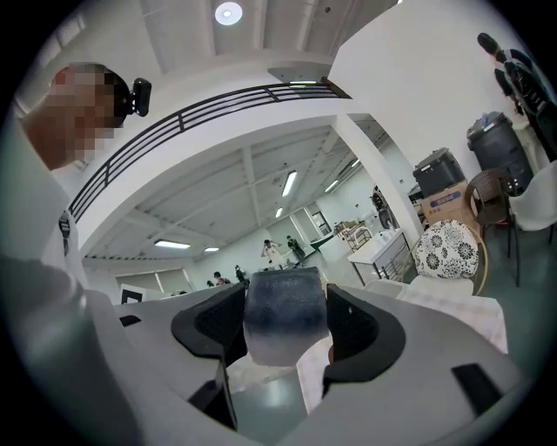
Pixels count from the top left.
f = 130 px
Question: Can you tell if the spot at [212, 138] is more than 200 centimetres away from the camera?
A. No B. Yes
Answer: A

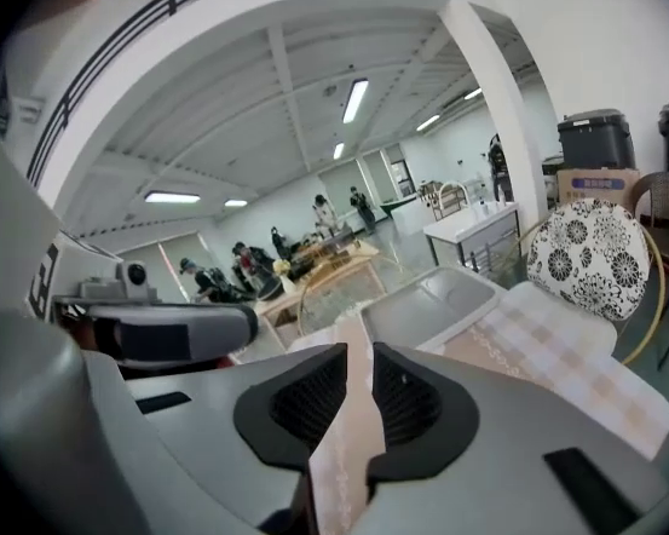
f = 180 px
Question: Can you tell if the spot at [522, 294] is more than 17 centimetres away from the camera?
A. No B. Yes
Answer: B

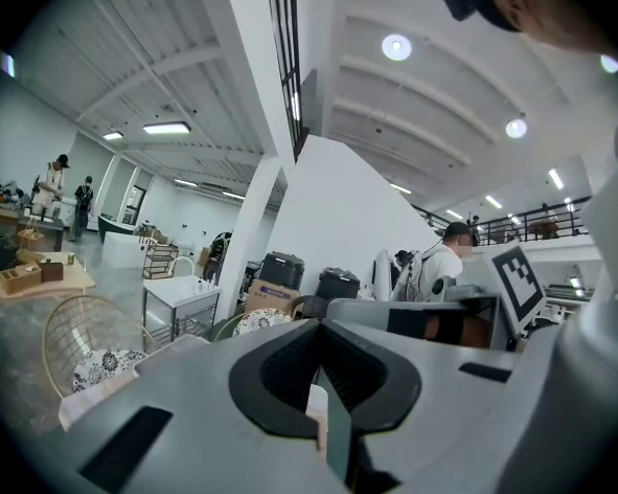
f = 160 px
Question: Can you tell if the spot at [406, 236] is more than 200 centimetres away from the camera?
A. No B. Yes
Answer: B

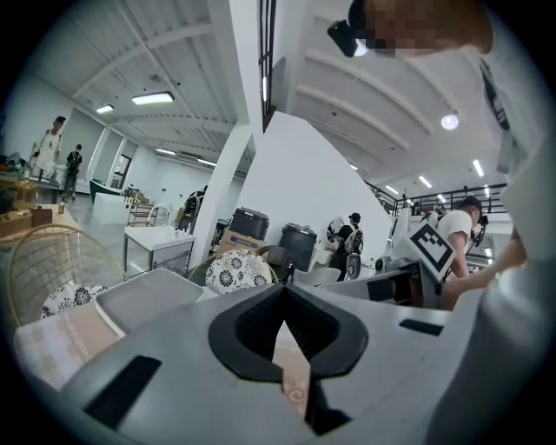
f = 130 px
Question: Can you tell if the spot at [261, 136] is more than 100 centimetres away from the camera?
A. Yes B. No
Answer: A

